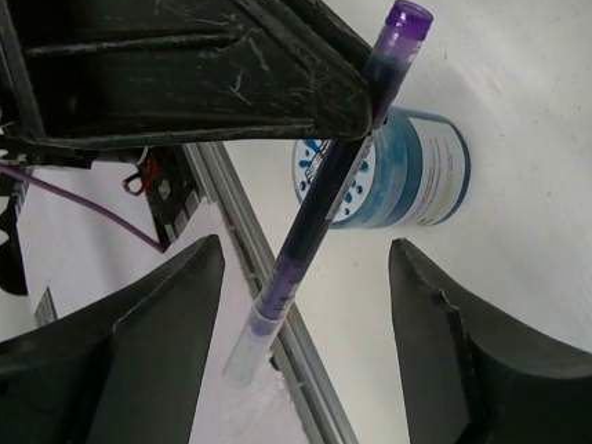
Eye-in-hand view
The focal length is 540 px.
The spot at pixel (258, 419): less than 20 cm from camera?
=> nope
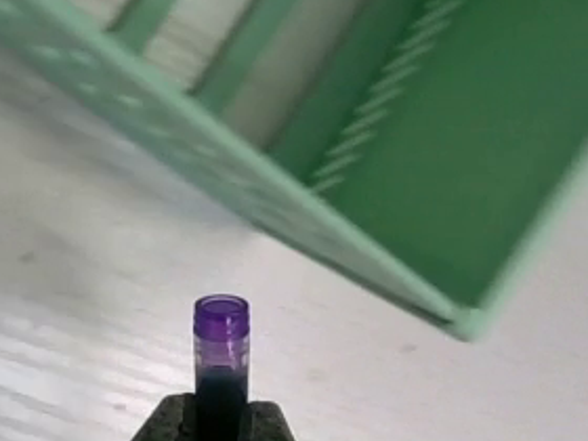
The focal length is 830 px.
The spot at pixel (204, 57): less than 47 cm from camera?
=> yep
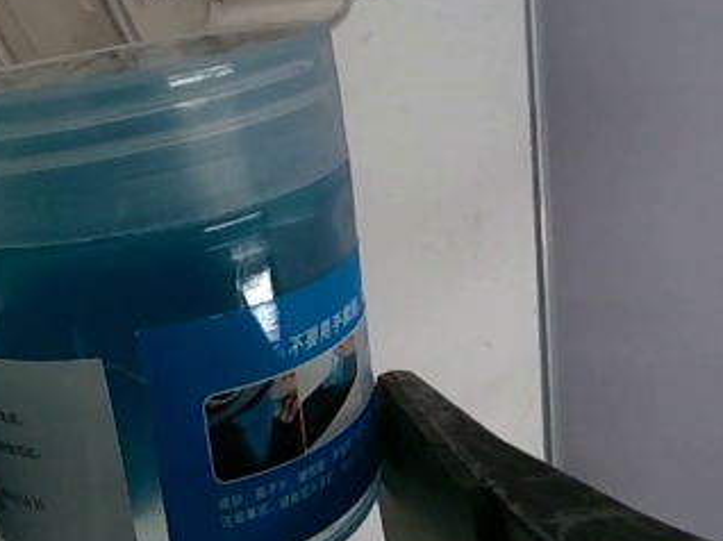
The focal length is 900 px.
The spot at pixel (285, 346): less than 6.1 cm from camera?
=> nope
